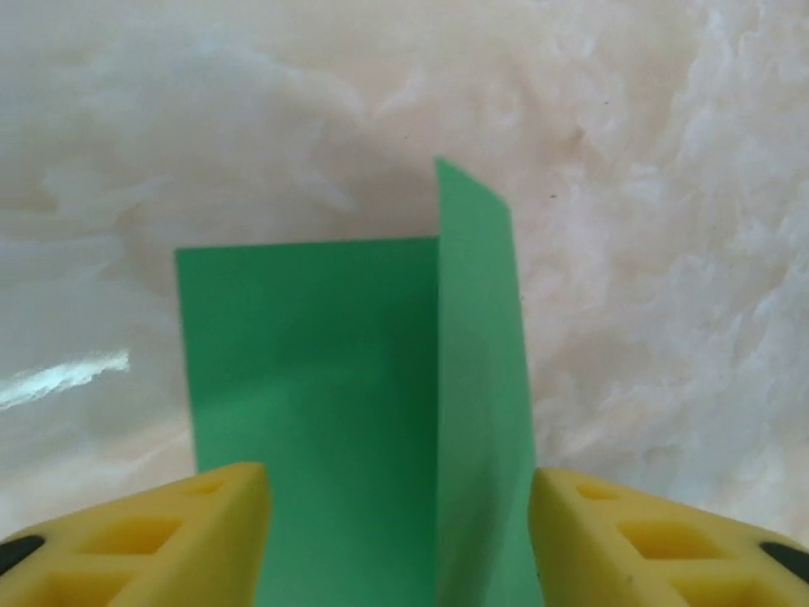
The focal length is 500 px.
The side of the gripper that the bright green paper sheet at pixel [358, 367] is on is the left.
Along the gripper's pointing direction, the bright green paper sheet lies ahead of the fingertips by 49 mm.
